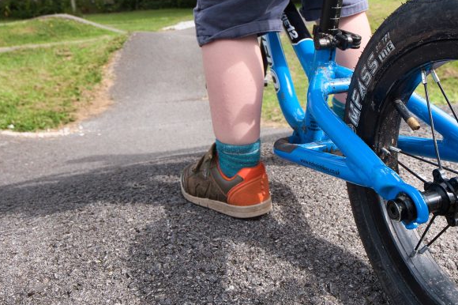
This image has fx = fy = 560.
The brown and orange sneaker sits twenty-eight inches from the camera.
